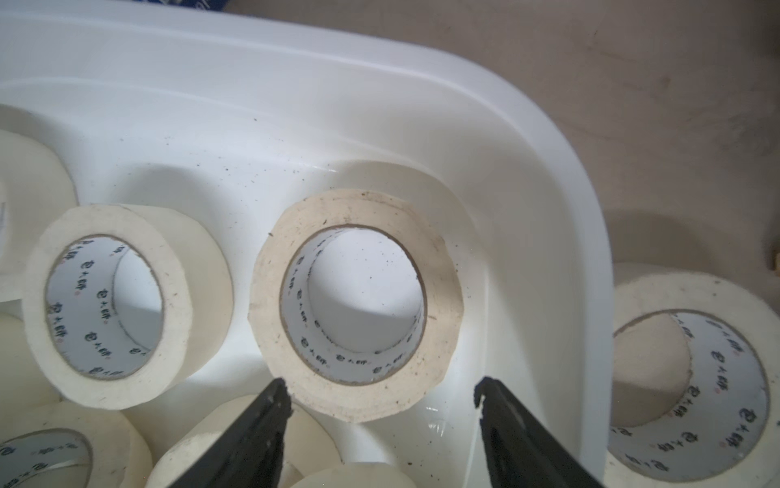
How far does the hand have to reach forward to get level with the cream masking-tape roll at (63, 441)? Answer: ~0.040 meters
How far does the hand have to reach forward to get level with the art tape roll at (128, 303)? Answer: ~0.097 meters
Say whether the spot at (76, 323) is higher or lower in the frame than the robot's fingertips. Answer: higher
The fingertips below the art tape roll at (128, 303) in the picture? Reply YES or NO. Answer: YES
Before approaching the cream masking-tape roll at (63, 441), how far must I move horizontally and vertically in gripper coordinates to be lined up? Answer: left: 0.209 meters and down: 0.098 meters
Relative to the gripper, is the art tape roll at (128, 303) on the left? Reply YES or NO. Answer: YES
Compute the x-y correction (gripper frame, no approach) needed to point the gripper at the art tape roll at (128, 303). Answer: left: 0.191 meters and down: 0.040 meters
